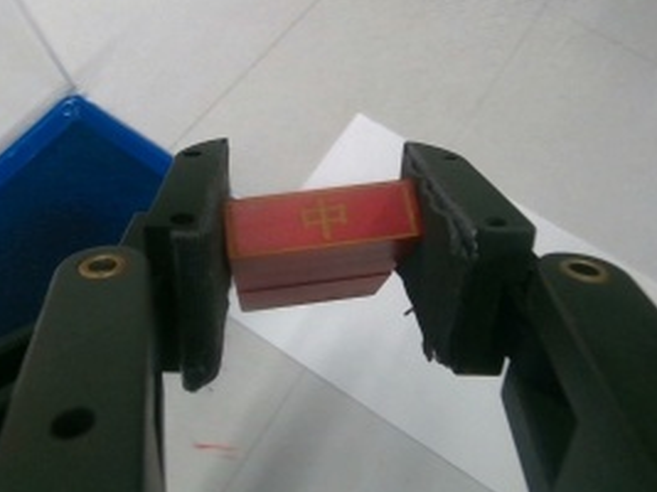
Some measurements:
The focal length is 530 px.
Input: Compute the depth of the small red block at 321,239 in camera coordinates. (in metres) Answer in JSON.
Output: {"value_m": 0.097}
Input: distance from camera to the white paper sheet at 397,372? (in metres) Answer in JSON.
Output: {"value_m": 0.184}
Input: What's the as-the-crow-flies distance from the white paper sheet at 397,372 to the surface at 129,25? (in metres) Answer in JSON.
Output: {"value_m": 0.186}
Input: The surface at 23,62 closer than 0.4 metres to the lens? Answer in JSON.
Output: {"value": true}
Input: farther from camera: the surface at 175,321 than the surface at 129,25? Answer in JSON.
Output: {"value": false}
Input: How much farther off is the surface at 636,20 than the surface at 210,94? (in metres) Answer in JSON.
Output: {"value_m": 0.066}
